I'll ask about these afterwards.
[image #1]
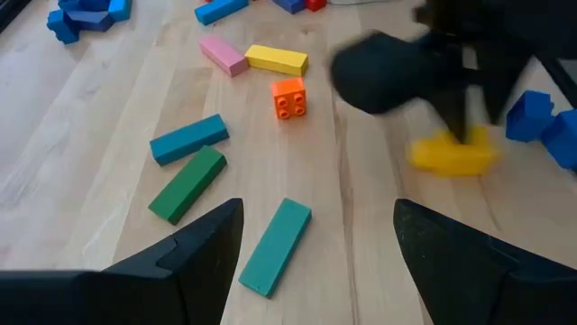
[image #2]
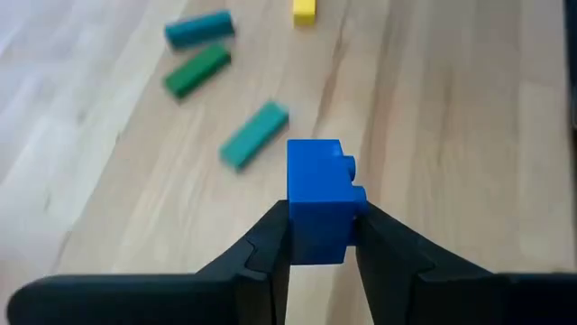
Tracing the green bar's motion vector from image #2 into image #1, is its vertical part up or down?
down
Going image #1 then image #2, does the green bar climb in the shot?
yes
